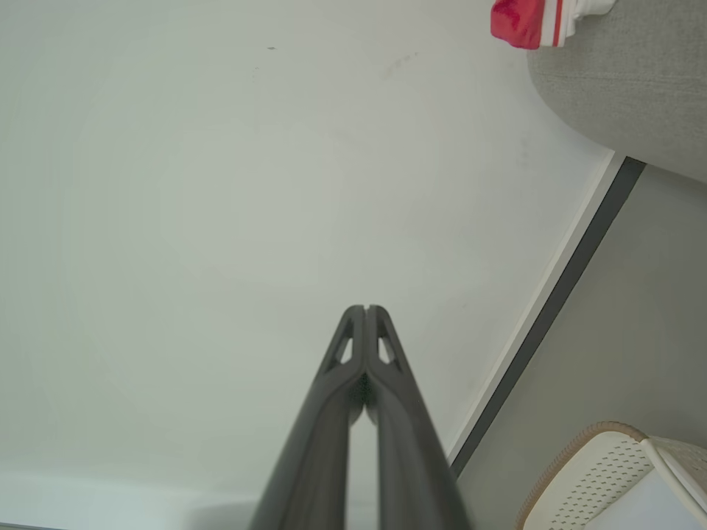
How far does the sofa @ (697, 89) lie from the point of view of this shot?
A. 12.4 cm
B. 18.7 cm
B
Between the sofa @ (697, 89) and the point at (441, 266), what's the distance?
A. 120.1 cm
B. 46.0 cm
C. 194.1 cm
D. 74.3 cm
B
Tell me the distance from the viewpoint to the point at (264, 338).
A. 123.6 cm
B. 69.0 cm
B
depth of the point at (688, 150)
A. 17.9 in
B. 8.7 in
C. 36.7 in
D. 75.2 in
B
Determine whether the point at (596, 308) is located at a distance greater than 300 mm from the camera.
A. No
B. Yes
B
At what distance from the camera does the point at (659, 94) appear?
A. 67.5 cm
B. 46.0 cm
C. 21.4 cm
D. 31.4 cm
C
